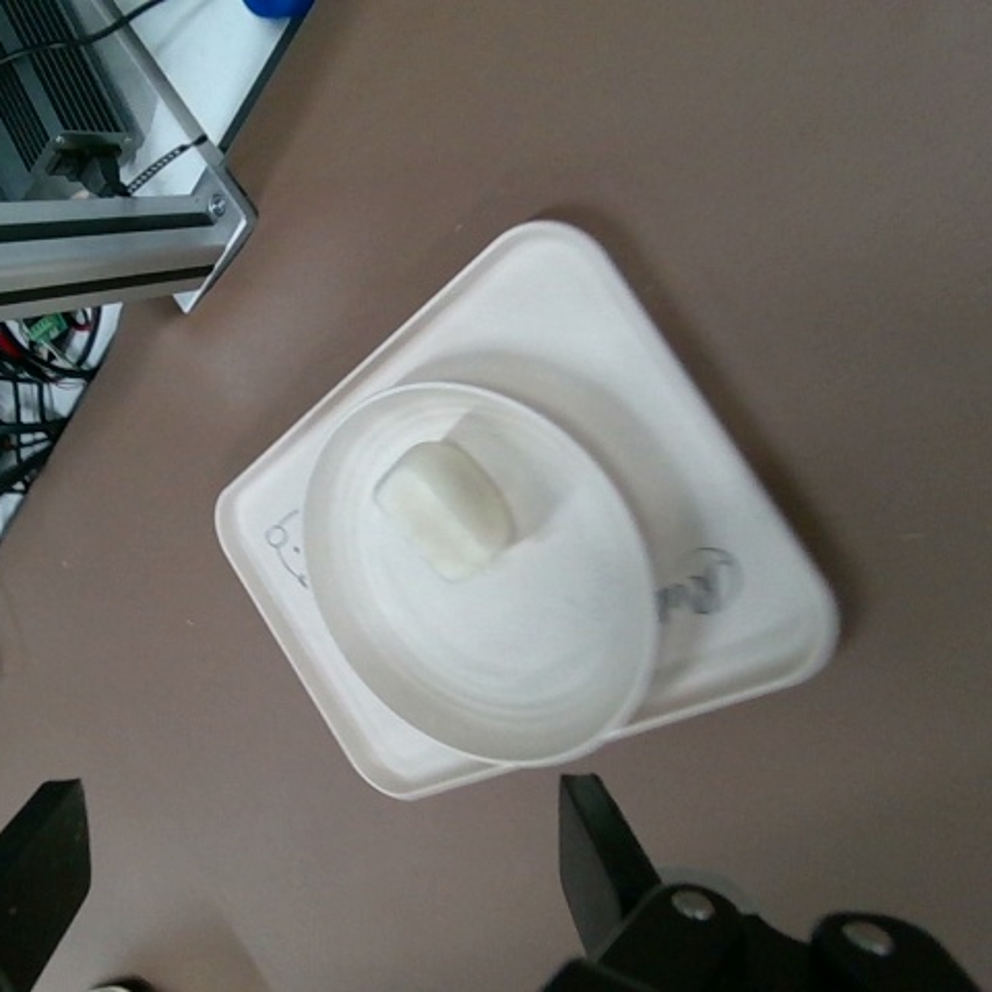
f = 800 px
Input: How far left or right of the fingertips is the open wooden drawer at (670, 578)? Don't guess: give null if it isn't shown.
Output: null
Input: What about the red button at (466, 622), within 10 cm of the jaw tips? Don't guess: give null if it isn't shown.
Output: null
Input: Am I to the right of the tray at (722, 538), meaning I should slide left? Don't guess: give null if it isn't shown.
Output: No
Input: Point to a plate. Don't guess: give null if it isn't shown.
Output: (540, 664)
